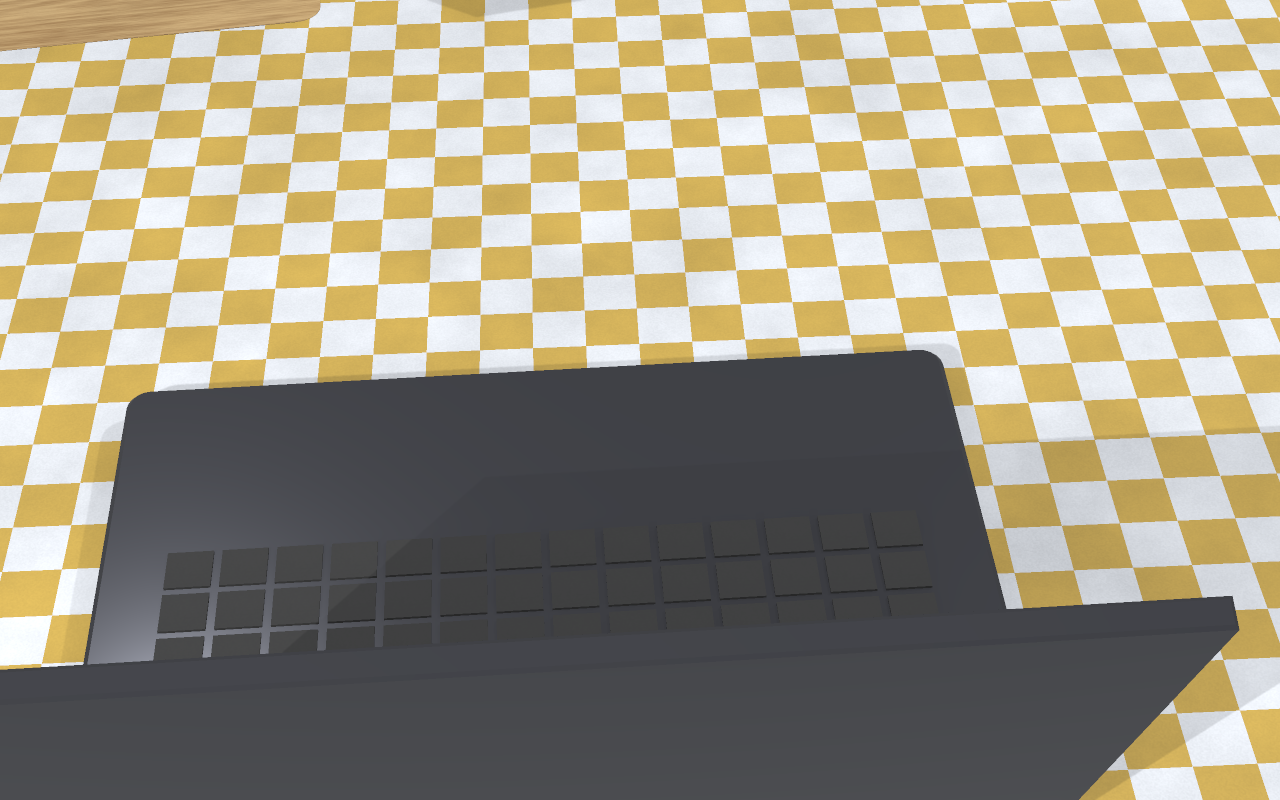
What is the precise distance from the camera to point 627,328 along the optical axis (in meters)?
0.781

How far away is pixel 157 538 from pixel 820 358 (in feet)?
0.838

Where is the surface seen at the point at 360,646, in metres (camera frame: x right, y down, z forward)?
(-0.093, 0.082, 0.651)

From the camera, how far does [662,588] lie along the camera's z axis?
66.9 centimetres

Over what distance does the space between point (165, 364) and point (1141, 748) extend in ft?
1.298

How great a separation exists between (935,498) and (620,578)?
11.8cm

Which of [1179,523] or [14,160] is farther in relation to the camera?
[14,160]

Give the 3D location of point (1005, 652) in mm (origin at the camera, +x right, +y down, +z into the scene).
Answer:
(82, 56, 437)

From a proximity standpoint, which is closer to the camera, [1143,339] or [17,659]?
[17,659]

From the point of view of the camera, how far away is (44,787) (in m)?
0.487

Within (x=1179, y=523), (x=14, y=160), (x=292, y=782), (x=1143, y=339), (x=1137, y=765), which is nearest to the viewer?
(x=292, y=782)

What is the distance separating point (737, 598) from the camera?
2.181 feet

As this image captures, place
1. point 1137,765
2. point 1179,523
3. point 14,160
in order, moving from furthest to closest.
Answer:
1. point 14,160
2. point 1179,523
3. point 1137,765

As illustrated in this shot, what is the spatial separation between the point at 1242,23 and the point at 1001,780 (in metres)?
0.509

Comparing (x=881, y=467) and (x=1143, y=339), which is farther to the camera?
(x=1143, y=339)

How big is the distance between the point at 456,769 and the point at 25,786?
10.7 centimetres

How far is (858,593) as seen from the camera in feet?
2.186

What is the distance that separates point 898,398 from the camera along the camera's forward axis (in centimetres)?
73.4

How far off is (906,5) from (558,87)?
0.179m

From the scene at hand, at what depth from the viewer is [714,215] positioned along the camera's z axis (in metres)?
0.831

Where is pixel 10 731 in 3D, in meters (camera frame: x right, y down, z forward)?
(-0.142, 0.075, 0.441)

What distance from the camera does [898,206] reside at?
32.83 inches

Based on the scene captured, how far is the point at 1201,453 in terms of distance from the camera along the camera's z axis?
2.389ft
